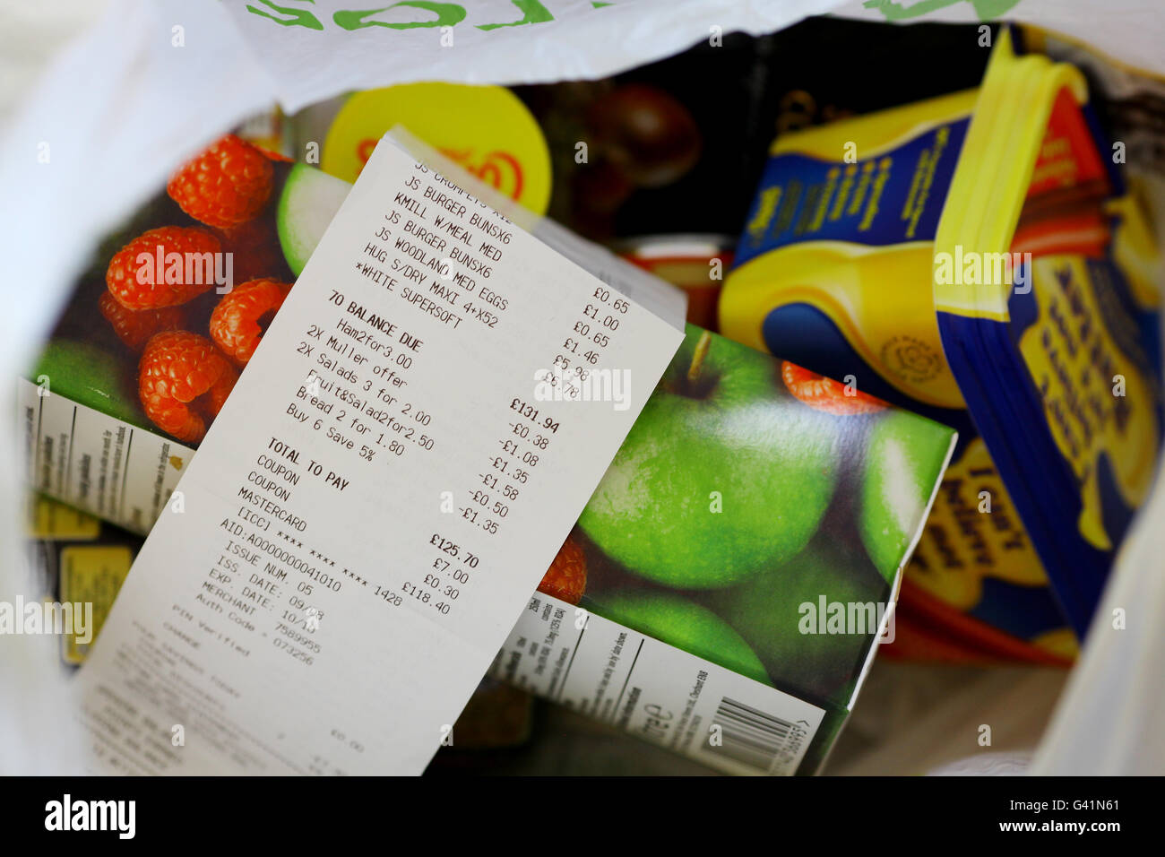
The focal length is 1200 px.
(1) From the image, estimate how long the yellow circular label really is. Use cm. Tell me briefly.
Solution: 5.9 cm.
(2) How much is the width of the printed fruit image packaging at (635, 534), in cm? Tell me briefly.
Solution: Roughly 9.0 cm.
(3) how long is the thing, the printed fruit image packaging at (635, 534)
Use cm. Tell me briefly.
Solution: My estimate is 19.9 cm.
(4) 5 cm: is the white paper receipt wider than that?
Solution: yes
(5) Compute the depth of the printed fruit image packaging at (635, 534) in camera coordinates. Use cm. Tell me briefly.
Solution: Maybe 27.0 cm.
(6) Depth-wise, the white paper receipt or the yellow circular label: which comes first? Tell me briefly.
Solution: The closer one is the white paper receipt.
